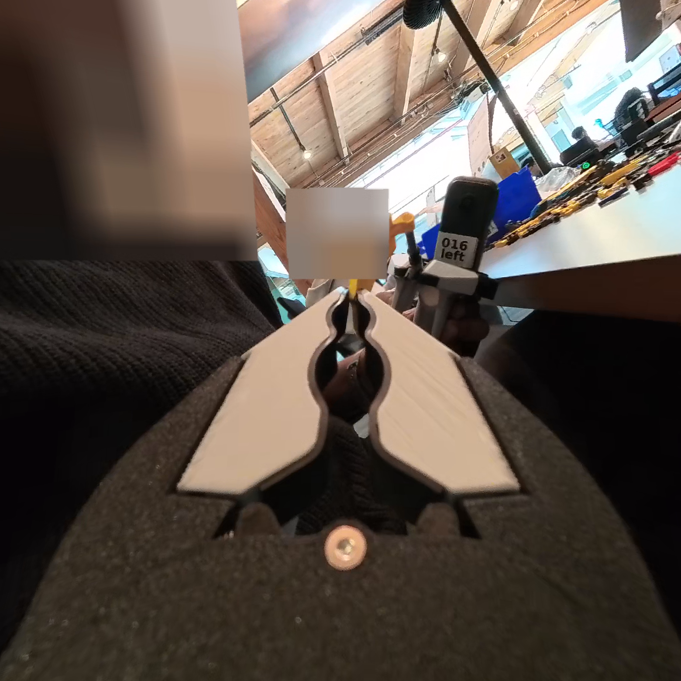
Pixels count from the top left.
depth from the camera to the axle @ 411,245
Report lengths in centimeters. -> 19.3
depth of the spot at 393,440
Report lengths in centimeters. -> 7.4
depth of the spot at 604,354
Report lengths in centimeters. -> 37.9
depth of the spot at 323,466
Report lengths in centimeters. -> 7.4
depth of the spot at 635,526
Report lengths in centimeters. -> 35.5
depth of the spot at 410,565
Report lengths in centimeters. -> 5.1
